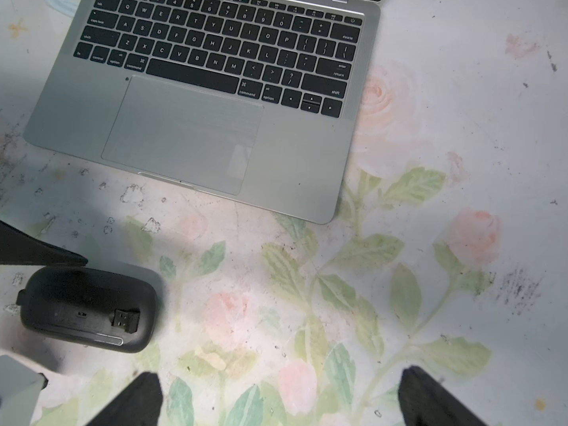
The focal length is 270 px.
Query: What's the end-to-end length of the mouse?
Result: It measures roughly 0.118m.
Query: Estimate the distance from the camera to the mouse.
Result: It's roughly 0.214m from the lens.
